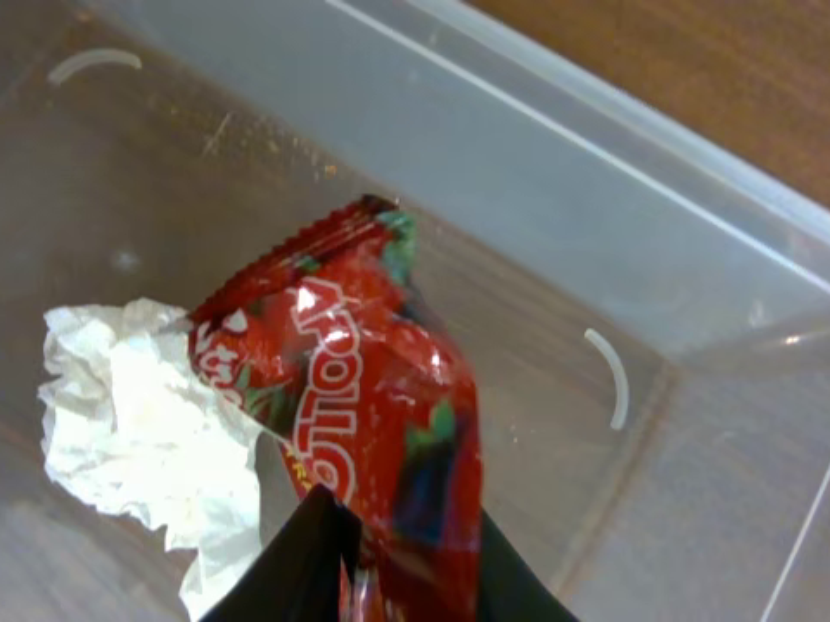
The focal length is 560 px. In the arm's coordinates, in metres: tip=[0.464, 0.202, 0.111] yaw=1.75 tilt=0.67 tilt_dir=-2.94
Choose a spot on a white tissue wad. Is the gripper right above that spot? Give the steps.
White tissue wad: at (147, 439)
Spot straight below the gripper: (388, 510)
Error right in the picture ≈ -0.072 m
Error up in the picture ≈ 0.010 m
Picture right, in the arm's axes = (cos(yaw), sin(yaw)) = (cos(1.75), sin(1.75)) = (-0.178, 0.984)
Picture up, in the arm's axes = (-sin(yaw), cos(yaw)) = (-0.984, -0.178)
Move = error right × picture right + error up × picture up = -0.072 × (-0.178, 0.984) + 0.010 × (-0.984, -0.178) = (0.003, -0.073) m
Target = tip + move = (0.464, 0.202) + (0.003, -0.073) = (0.467, 0.129) m
Distance to move = √(0.003² + (-0.073)²) = 0.073 m
Lined up (within 0.02 m)? 0.073 ≥ 0.02, so no
